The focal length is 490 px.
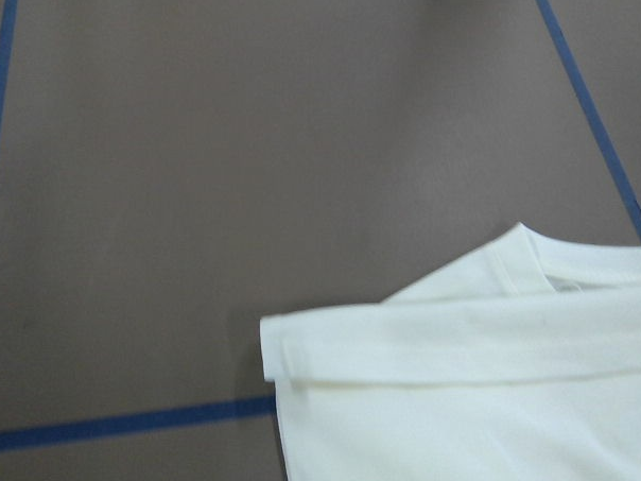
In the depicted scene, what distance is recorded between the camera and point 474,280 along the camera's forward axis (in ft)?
0.95

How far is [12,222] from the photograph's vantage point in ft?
0.95

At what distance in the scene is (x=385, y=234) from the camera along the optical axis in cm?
29.9

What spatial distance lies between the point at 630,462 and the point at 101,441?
0.881 ft

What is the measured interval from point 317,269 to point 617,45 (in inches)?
11.35

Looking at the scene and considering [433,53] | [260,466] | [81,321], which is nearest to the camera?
[260,466]

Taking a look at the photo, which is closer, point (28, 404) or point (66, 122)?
point (28, 404)

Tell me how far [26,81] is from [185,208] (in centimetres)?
14.9

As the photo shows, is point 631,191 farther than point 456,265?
Yes

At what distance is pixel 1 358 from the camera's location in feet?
0.85

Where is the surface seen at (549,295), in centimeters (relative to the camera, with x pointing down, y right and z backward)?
(3.2, 13.2, -28.8)

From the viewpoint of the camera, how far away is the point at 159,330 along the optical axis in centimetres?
26.9

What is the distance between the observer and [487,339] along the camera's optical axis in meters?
0.28

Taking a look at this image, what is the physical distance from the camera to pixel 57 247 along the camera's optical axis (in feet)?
0.94

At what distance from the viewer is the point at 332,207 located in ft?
1.00

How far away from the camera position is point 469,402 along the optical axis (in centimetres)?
26.2

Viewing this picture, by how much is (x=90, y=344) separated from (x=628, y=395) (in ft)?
0.95

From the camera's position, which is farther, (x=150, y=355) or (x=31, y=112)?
(x=31, y=112)

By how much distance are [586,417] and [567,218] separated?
0.389 feet

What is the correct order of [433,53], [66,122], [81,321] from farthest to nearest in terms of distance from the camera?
[433,53] → [66,122] → [81,321]

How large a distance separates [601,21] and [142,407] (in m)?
0.42

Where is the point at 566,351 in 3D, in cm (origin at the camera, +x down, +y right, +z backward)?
(6.2, 13.6, -27.4)

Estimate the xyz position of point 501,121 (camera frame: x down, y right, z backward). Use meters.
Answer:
(-0.081, 0.123, -0.336)
